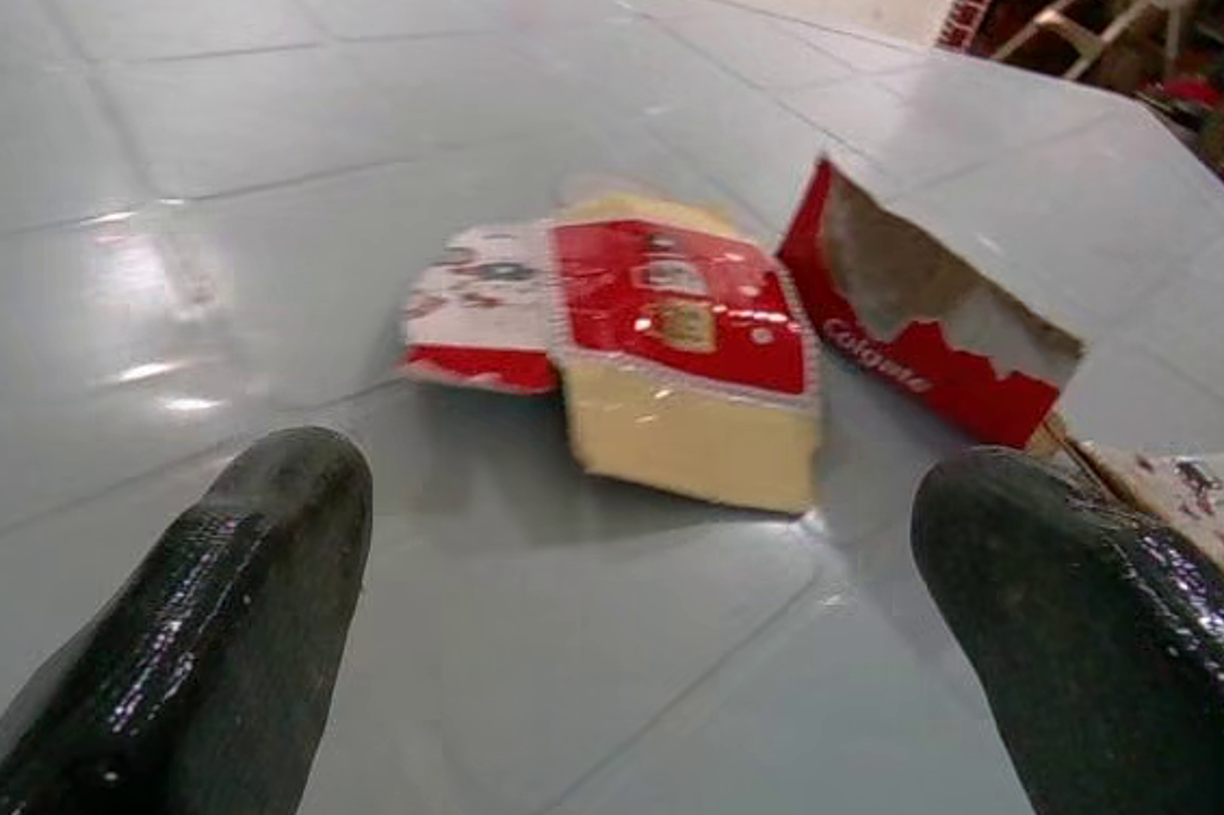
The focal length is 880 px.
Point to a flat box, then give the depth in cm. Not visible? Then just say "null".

(x=659, y=330), 24 centimetres

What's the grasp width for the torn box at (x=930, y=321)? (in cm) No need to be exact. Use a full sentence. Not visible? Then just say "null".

In reality, the torn box at (x=930, y=321) is 4 centimetres wide.

